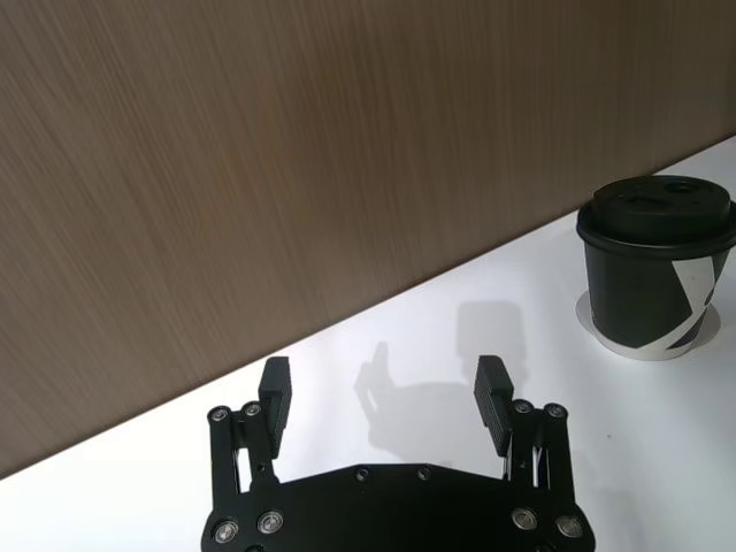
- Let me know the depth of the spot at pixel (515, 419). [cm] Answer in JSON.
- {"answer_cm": 14.7}
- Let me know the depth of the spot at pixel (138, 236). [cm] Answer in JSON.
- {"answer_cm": 31.9}
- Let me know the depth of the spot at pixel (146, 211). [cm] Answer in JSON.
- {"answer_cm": 31.5}
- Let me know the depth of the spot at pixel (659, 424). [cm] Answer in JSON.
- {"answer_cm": 25.4}
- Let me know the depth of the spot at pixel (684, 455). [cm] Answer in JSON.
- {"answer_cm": 23.6}
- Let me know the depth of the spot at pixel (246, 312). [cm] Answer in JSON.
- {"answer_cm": 38.1}
